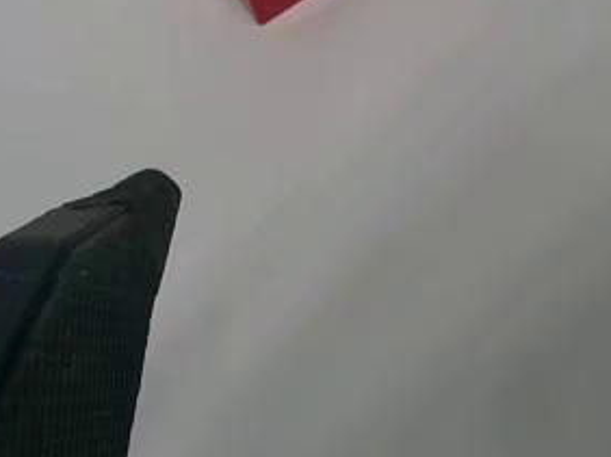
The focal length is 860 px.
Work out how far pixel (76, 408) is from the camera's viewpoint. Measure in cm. 7.6
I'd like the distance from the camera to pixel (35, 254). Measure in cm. 7.6
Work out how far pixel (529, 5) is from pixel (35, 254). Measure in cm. 16.1
